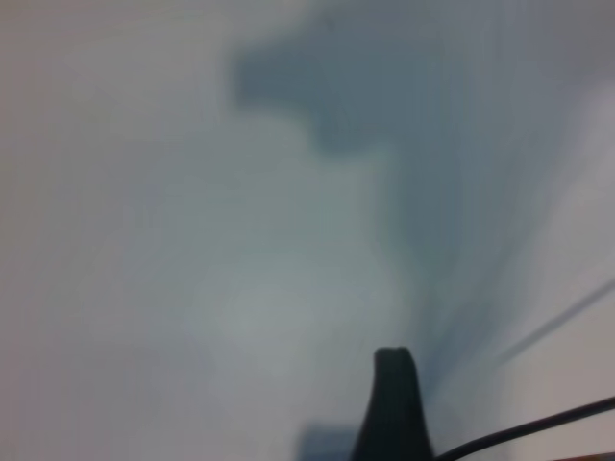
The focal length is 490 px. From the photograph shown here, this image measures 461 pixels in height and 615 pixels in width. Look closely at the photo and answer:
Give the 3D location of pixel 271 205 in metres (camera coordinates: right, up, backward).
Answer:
(-0.023, 0.009, -0.286)

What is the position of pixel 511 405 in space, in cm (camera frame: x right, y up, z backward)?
(12.0, -11.1, -29.6)

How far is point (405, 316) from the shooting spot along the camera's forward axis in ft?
0.96

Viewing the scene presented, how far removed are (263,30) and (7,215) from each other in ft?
0.59

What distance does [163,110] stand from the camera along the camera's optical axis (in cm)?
28.1

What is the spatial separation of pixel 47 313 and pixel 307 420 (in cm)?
16.5

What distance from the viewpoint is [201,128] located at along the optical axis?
11.08 inches

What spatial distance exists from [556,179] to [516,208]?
0.093ft

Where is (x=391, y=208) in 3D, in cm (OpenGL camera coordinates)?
(4.7, 0.6, -28.6)

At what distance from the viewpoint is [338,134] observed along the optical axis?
0.927 feet

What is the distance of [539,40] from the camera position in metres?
0.28

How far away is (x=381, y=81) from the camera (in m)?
0.28

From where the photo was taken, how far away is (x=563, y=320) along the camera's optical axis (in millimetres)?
293

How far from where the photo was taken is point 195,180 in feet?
0.93

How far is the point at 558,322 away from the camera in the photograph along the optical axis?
29.3 centimetres

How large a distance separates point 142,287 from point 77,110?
0.11 metres

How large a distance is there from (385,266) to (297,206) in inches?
2.48

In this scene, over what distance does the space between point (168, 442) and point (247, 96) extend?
209 mm
